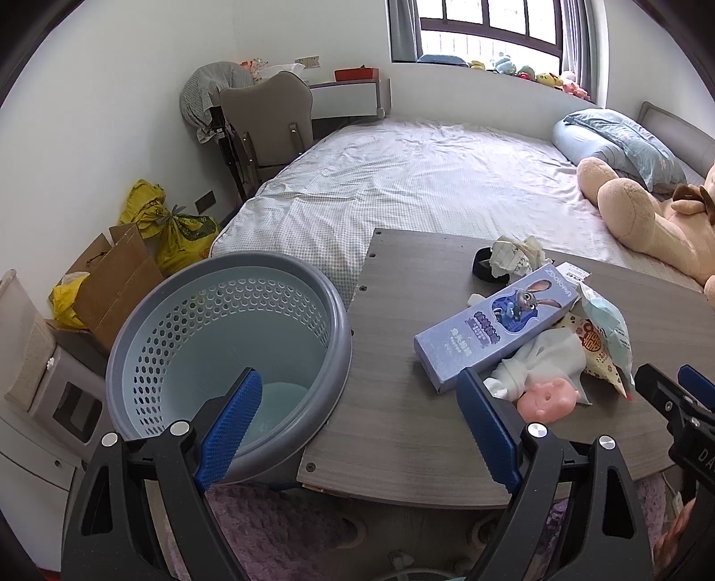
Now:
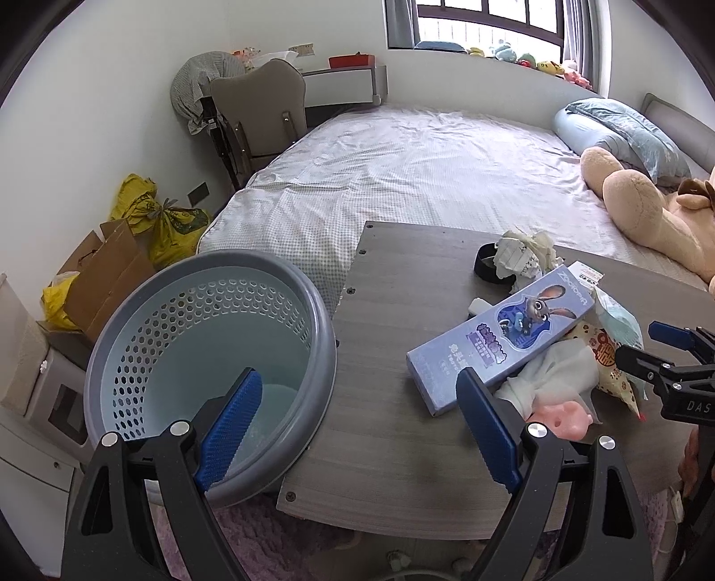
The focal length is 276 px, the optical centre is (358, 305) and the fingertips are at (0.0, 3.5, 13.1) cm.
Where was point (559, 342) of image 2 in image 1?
[548, 330]
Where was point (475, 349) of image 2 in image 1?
[473, 332]
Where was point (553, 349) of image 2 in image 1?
[543, 336]
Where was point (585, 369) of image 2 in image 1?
[573, 354]
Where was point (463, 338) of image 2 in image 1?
[463, 324]
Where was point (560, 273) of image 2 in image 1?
[547, 270]
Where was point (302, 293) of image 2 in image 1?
[320, 289]
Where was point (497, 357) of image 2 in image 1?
[492, 339]
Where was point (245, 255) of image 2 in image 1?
[266, 255]
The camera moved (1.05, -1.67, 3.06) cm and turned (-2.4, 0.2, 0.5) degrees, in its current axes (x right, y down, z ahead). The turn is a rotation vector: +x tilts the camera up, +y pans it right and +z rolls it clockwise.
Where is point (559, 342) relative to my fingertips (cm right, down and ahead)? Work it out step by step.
Same point in image 1: (548, 330)
Lens distortion: too large to triangulate
Depth by eye ≈ 17.2 cm
Right of the camera ≈ 15.7 cm
Down from the camera ≈ 2.9 cm
Offset = (right, down, depth) - fingertips = (15.7, 2.9, 17.2) - (0.0, 3.5, 13.1) = (15.7, -0.6, 4.1) cm
Would the fingertips close on that exact spot? no
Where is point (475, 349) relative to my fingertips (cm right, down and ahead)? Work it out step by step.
Same point in image 1: (473, 332)
Lens distortion: small
Without the rotation = (473, 332) rotated by (2.4, -0.2, -0.5) degrees = (472, 319)
Parallax in y = 319 - 349 = -30 px
Pixels from centre = 319 - 305 = 14 px
Depth = (focal length × move down - pixels from centre × move ahead) / parallax = (276 × (-1.67) - 14 × 3.06) / (-30) = (-460.92 - 42.84) / (-30) = -503.76 / (-30) = 16.8 cm
Right of the camera ≈ 7.7 cm
Down from the camera ≈ 2.9 cm
Offset = (right, down, depth) - fingertips = (7.7, 2.9, 16.8) - (0.0, 3.5, 13.1) = (7.7, -0.6, 3.7) cm
Would the fingertips close on that exact spot? no
